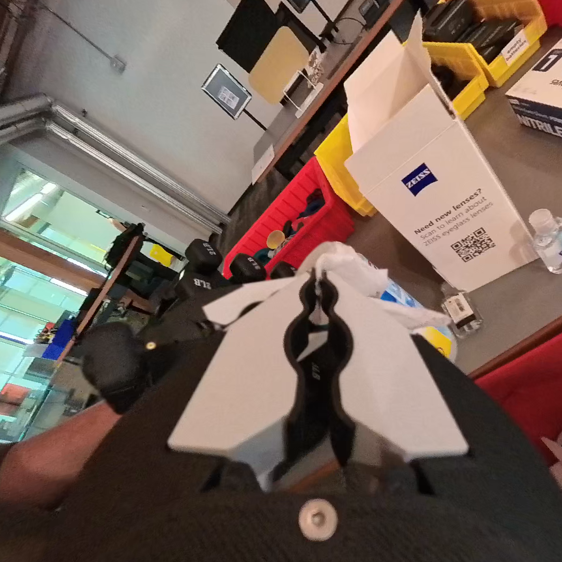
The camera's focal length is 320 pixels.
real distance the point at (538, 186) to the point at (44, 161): 5.16 metres
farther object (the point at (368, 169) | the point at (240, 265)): the point at (240, 265)
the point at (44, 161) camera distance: 4.30 metres
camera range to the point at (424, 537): 0.04 metres
